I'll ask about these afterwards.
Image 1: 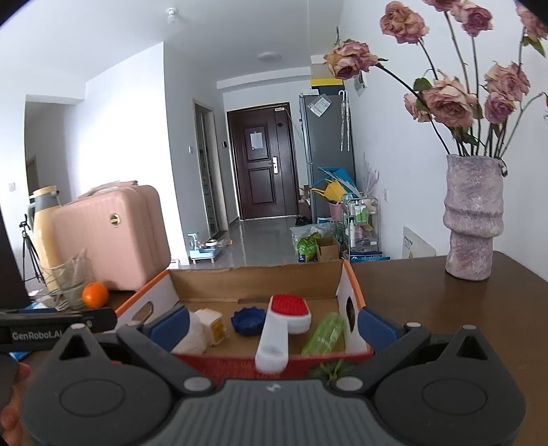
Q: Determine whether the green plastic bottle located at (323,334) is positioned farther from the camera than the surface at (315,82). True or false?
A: false
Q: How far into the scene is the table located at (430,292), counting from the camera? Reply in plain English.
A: The table located at (430,292) sits about 1.3 ft away.
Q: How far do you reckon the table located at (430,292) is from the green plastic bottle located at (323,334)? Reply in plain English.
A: Around 0.8 ft.
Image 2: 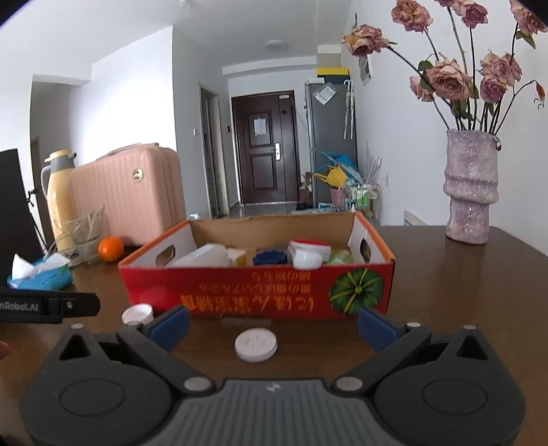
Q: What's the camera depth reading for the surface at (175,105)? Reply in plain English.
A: Somewhere near 8.5 ft.
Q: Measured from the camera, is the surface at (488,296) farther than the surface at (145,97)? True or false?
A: false
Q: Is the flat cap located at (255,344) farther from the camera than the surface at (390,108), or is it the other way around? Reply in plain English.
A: That's the surface at (390,108).
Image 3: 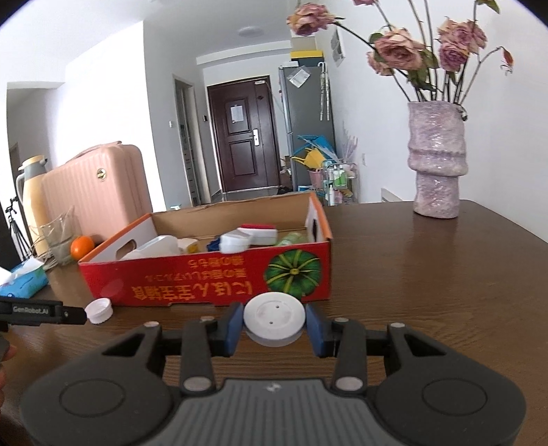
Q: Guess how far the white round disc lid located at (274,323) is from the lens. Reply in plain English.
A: The white round disc lid located at (274,323) sits about 0.4 ft away.
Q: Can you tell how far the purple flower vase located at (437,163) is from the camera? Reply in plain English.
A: Maybe 1.4 ft.
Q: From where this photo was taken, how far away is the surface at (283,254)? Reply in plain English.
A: It's 0.8 ft away.
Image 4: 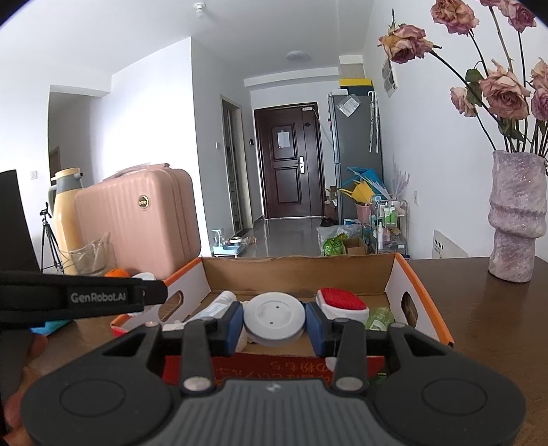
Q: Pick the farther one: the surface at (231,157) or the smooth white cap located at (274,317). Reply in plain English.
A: the surface at (231,157)
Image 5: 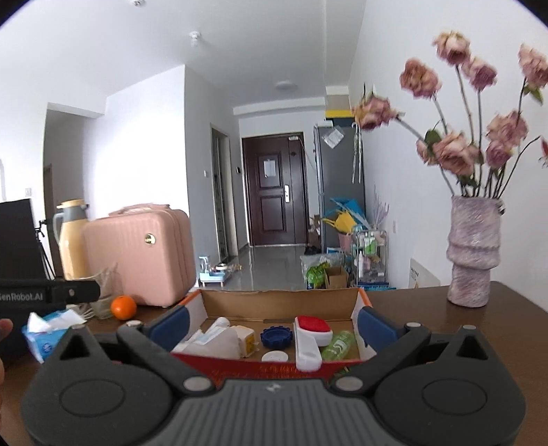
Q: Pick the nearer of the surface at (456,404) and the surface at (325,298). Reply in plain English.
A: The surface at (456,404) is nearer.
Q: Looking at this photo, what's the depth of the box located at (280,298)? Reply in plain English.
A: Depth: 1.6 ft.
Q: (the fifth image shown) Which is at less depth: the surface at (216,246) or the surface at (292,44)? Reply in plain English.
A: Pretty sure it's the surface at (292,44).
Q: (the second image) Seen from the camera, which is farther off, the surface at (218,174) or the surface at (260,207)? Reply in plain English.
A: The farther one is the surface at (260,207).
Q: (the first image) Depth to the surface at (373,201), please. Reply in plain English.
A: It's about 6.1 ft away.
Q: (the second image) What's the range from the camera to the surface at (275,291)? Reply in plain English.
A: That's 0.9 ft.
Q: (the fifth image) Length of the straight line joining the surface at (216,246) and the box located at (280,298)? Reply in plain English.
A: Roughly 10.7 ft.
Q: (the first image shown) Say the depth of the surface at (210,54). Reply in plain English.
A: I'd estimate 9.7 ft.
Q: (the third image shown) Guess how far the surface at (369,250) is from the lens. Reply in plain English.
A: It's about 1.2 ft away.
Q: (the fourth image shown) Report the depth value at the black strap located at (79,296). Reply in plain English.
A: Roughly 0.3 ft.
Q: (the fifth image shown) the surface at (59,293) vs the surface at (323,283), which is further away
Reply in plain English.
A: The surface at (323,283).
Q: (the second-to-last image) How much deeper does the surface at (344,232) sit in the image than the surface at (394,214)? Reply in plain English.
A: My estimate is 3.0 ft.
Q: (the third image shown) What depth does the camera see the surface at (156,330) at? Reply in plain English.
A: The camera is 0.3 ft from the surface at (156,330).
